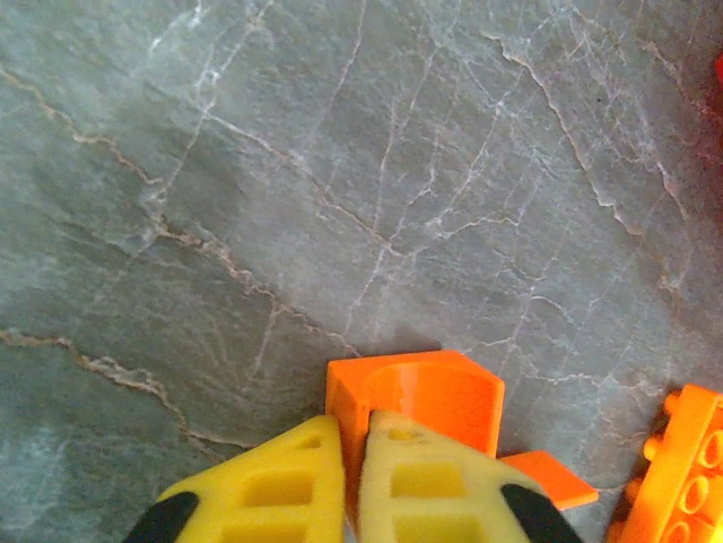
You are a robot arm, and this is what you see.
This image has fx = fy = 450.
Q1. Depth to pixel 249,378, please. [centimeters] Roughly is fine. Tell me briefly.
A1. The depth of pixel 249,378 is 9 cm.

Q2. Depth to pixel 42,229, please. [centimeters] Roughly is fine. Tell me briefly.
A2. The depth of pixel 42,229 is 7 cm.

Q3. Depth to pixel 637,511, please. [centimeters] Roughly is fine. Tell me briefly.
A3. The depth of pixel 637,511 is 14 cm.

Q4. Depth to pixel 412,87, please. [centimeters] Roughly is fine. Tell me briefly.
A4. The depth of pixel 412,87 is 9 cm.

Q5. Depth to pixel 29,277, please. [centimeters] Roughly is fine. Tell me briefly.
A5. The depth of pixel 29,277 is 7 cm.

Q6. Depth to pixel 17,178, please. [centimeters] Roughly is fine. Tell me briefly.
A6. The depth of pixel 17,178 is 7 cm.

